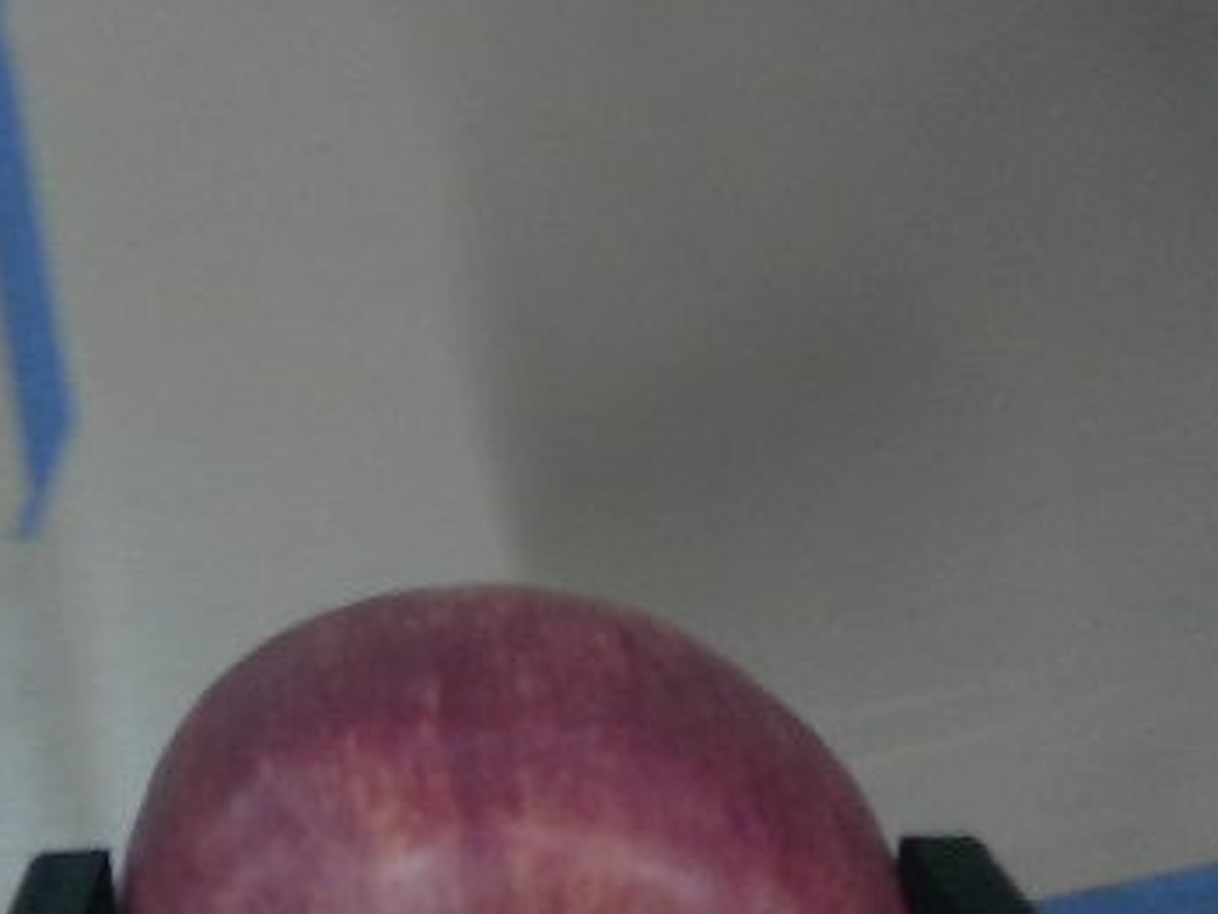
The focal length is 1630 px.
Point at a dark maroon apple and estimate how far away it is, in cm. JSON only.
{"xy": [498, 884], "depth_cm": 12.6}
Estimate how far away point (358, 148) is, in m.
0.283
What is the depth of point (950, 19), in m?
0.279
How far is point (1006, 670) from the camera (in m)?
0.274
